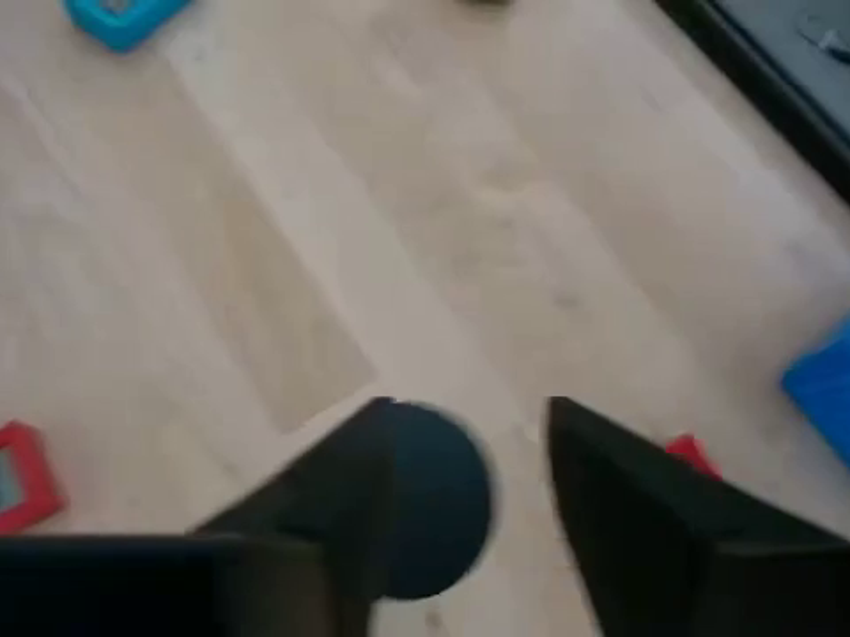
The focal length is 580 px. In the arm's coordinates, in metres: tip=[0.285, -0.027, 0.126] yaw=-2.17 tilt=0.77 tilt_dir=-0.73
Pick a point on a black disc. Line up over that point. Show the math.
Black disc: at (438, 496)
Where the gripper would land: (441, 449)
Gap right in the image ≈ -0.001 m
Gap up in the image ≈ -0.011 m
Image right, in the arm's axes = (cos(yaw), sin(yaw)) = (cos(-2.17), sin(-2.17)) = (-0.564, -0.826)
Image up, in the arm's axes = (-sin(yaw), cos(yaw)) = (0.826, -0.564)
Move = gap right × image right + gap up × image up = -0.001 × (-0.564, -0.826) + (-0.011) × (0.826, -0.564) = (-0.009, 0.007) m
New position = tip + move = (0.285, -0.027) + (-0.009, 0.007) = (0.276, -0.020) m
Length of the move = √((-0.009)² + 0.007²) = 0.011 m
Lined up to begin with (within 0.02 m)? 0.011 < 0.02, so yes
